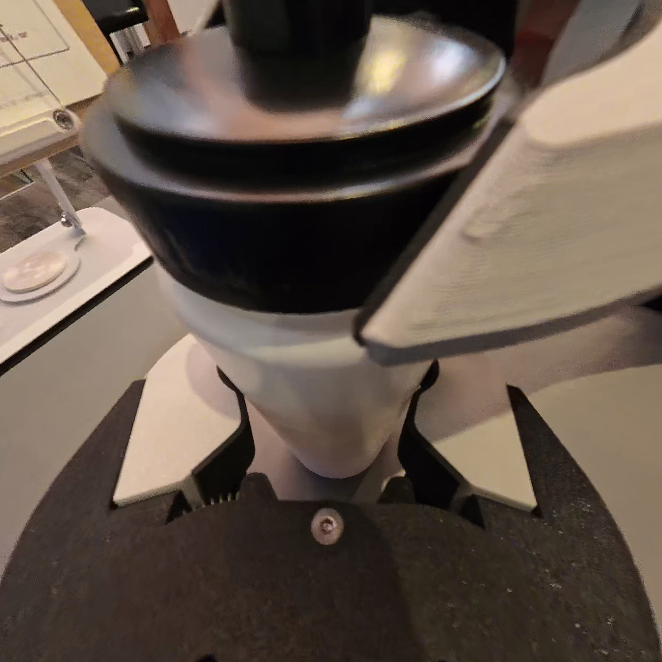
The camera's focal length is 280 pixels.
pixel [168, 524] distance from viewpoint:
4.9 centimetres
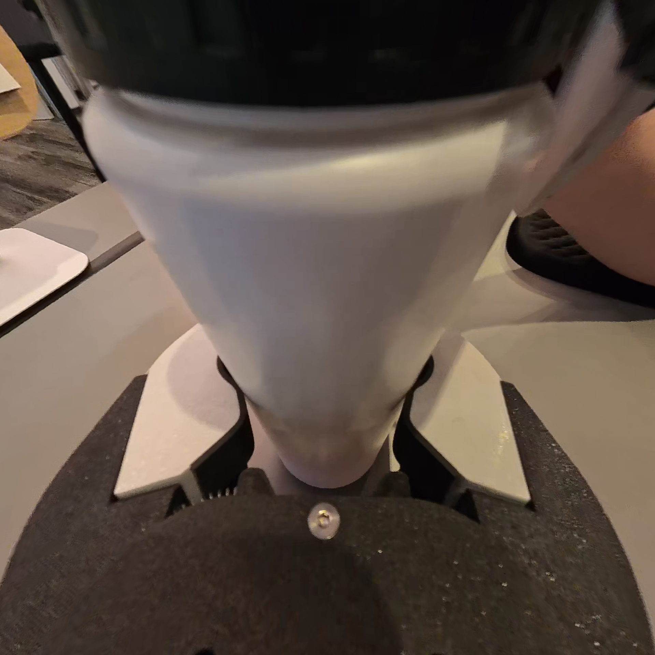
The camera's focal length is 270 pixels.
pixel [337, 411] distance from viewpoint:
7.6 centimetres
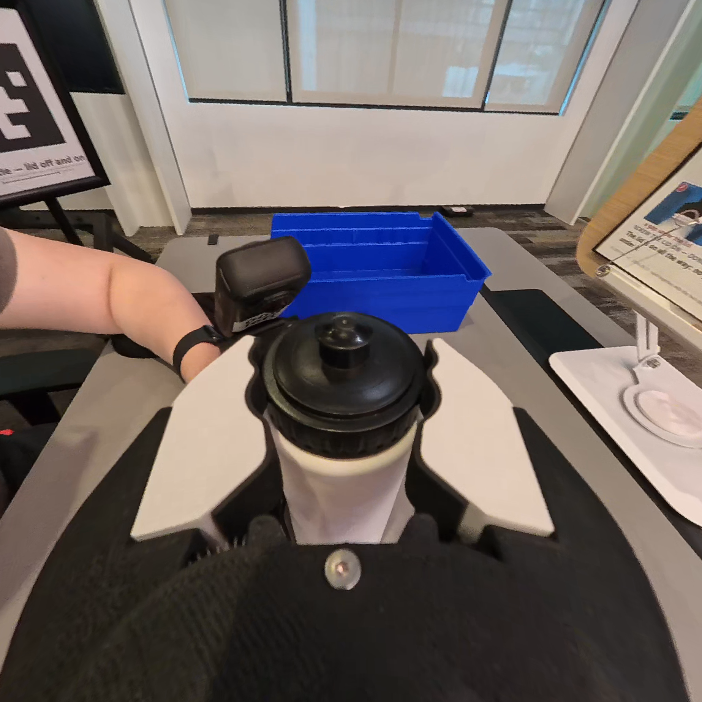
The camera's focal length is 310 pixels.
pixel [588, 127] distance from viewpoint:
262.0 centimetres
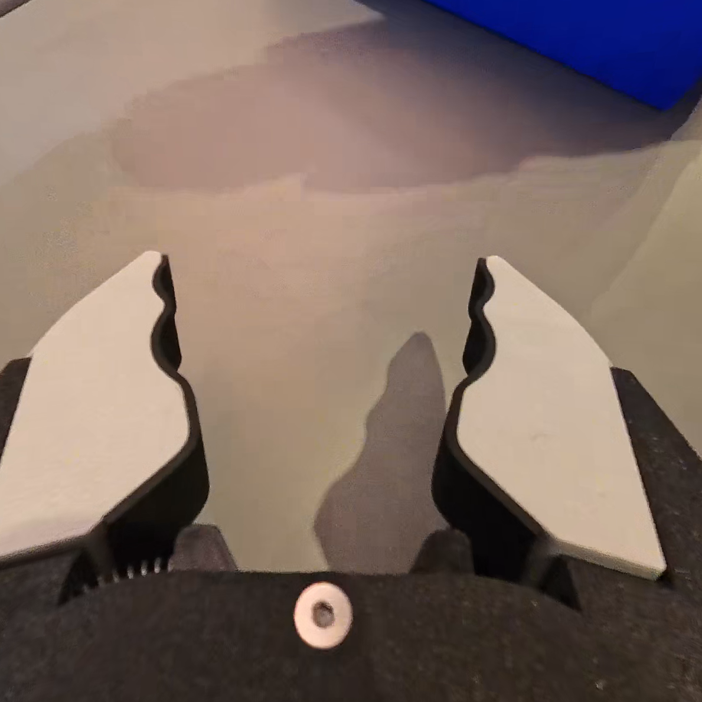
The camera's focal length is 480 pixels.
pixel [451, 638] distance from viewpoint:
5.4 centimetres
